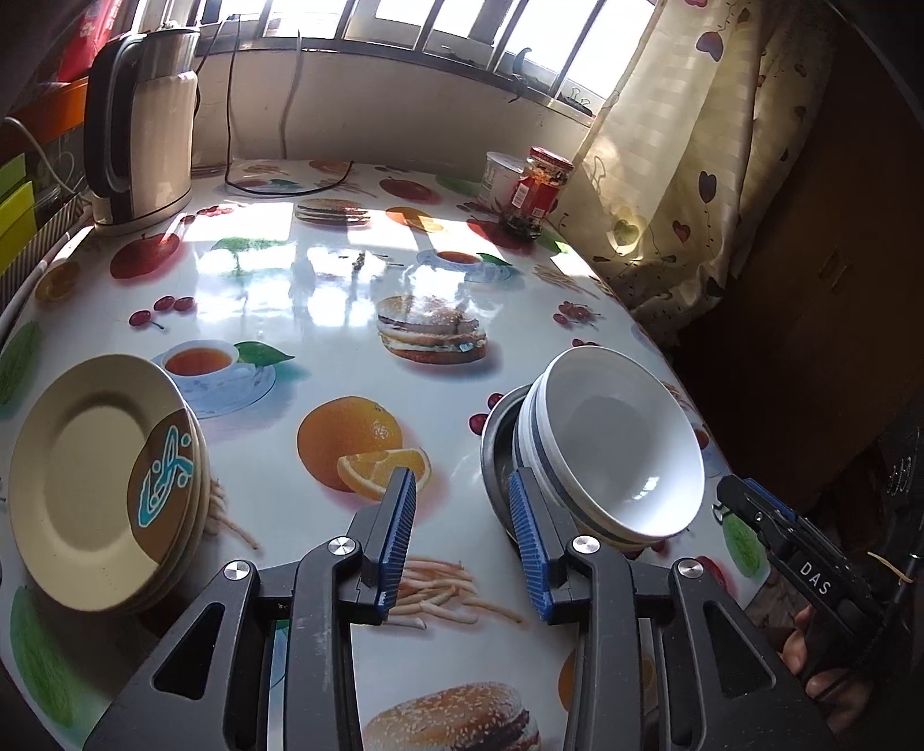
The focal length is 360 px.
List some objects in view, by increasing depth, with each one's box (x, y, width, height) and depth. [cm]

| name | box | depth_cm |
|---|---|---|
| beige plate | [137, 408, 74, 204] | 12.5 |
| white bowl | [513, 380, 136, 172] | 15.2 |
| gray metal bowl | [480, 384, 51, 160] | 18.1 |
| glass jar | [501, 147, 72, 92] | 39.1 |
| white plastic cup | [476, 151, 49, 62] | 45.8 |

